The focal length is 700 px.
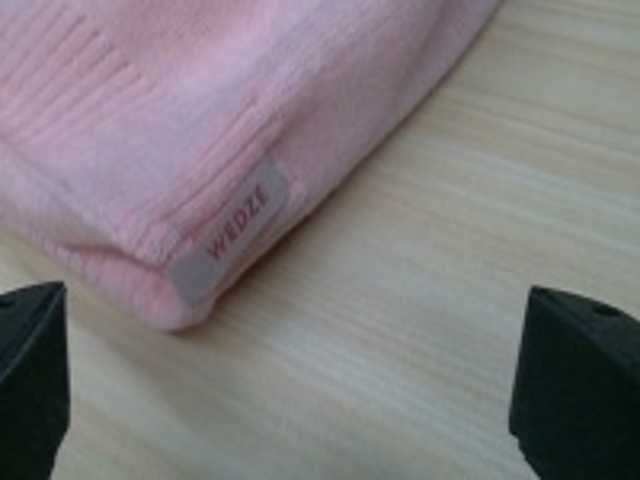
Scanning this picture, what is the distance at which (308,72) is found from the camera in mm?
151

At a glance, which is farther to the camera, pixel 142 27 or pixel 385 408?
pixel 142 27

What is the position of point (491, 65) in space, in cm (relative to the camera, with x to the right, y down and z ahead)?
(4.4, -4.6, 19.5)

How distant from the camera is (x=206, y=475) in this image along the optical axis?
13.4cm

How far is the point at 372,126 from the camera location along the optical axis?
6.67 inches

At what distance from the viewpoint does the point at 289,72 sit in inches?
5.90

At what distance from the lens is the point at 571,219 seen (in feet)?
0.539

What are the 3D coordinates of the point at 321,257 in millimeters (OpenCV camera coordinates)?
(0, 4, 163)

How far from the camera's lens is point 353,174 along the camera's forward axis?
17.7 centimetres

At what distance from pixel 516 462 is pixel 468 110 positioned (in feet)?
0.298

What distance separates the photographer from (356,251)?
163 mm

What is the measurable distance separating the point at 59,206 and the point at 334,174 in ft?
0.204

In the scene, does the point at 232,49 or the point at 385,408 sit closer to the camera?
the point at 385,408

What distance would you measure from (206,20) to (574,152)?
0.098 m

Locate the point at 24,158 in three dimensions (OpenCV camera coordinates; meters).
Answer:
(-0.070, -0.019, 0.158)

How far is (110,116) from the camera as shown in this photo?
164 millimetres

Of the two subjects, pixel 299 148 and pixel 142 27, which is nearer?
pixel 299 148

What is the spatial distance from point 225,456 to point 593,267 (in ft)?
0.287

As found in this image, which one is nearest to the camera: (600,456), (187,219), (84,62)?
(600,456)

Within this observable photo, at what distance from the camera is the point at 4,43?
0.584 feet

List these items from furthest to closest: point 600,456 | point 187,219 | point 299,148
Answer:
point 299,148 → point 187,219 → point 600,456

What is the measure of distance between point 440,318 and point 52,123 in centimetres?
10.2

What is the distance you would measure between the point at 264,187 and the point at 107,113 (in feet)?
0.161
